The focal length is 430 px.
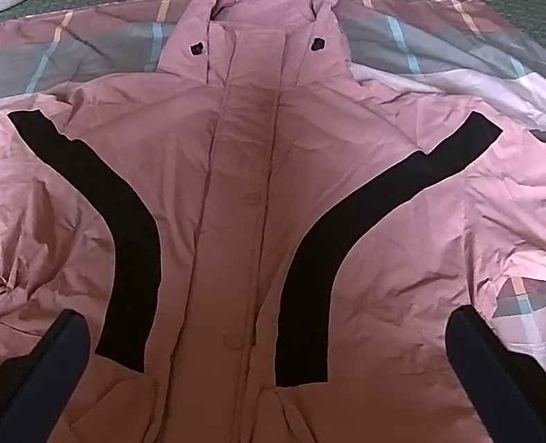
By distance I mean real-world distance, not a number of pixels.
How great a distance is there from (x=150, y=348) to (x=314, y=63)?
391 mm

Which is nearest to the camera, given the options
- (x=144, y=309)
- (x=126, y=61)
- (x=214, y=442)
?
(x=214, y=442)

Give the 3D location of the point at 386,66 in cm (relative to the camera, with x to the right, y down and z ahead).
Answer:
(17.1, -23.2, 59.9)

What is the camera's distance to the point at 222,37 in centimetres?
51.8

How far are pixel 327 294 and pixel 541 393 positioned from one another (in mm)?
304

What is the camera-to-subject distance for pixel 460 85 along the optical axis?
0.57 metres

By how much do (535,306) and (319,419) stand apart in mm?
259

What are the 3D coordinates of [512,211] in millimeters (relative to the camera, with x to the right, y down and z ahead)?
(265, -7, 420)

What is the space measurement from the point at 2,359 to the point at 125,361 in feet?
0.36

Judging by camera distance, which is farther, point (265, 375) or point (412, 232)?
point (412, 232)

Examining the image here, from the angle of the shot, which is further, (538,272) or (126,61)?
(126,61)

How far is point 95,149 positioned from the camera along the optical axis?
462mm

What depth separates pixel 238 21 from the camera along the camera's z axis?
601 mm

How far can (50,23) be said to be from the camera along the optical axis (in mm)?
704

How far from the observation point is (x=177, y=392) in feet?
1.03

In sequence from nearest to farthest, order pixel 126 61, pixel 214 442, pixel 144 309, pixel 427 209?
pixel 214 442, pixel 144 309, pixel 427 209, pixel 126 61

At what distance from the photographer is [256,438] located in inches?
11.37

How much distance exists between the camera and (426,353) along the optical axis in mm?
325

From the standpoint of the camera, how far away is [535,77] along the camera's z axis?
0.58 metres

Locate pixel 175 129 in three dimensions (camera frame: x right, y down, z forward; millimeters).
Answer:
(-116, -108, 487)

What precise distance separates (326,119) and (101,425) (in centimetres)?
40.1

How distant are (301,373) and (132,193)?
0.26 m

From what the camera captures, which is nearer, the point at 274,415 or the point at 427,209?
the point at 274,415
